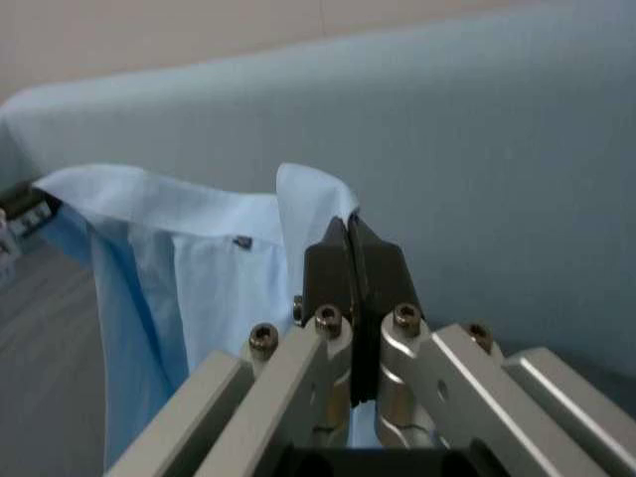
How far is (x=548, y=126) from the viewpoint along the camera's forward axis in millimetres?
399

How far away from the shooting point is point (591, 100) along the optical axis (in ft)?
1.219

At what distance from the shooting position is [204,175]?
770mm

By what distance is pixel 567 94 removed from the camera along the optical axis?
38.2cm
